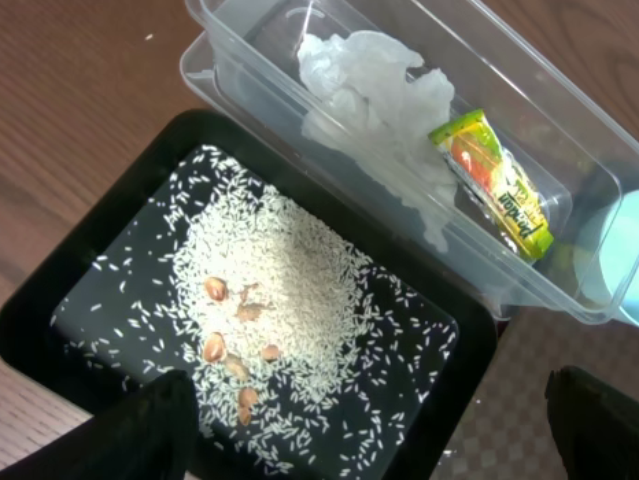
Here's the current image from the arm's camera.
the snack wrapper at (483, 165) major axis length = 13.4cm.
